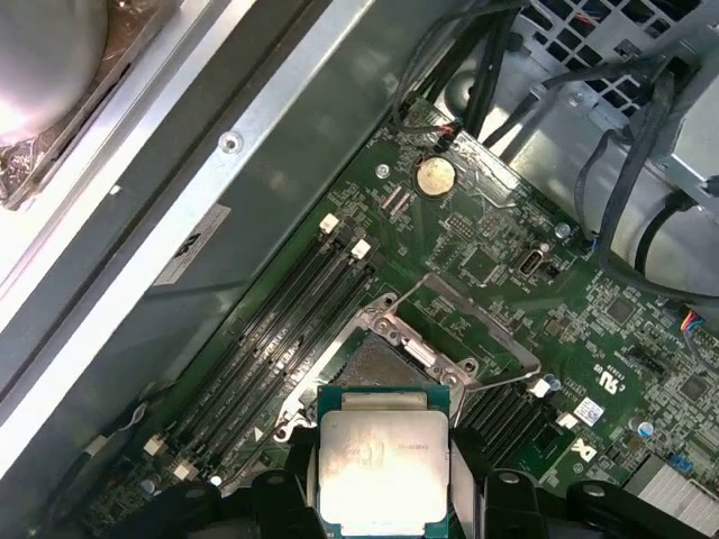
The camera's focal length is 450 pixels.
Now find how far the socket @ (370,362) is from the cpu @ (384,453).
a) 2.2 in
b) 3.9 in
b) 3.9 in
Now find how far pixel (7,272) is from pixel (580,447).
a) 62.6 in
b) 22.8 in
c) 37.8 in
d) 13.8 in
d) 13.8 in
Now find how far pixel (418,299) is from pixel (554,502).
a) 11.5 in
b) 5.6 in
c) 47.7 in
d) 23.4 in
b) 5.6 in
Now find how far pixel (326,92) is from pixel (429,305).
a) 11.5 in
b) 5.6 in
b) 5.6 in
